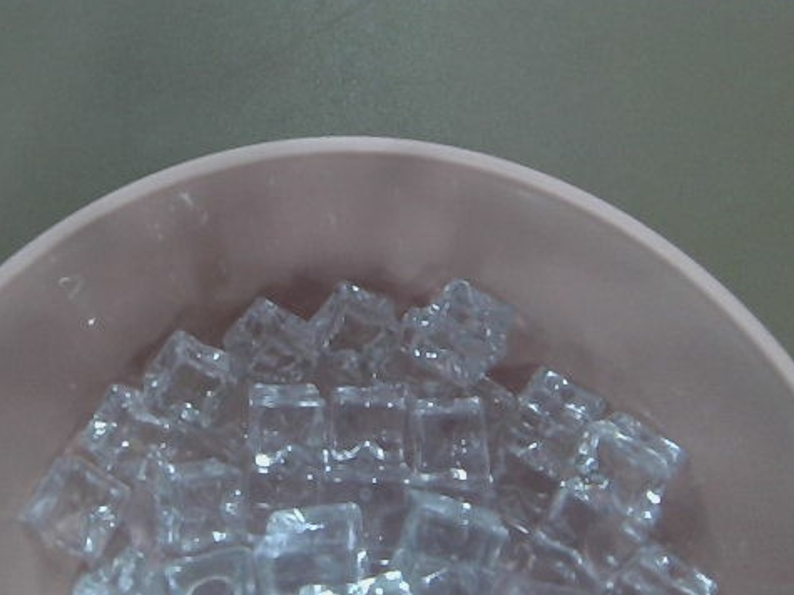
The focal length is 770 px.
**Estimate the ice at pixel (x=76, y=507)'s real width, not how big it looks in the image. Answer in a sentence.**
In reality, the ice at pixel (x=76, y=507) is 2.3 centimeters wide.

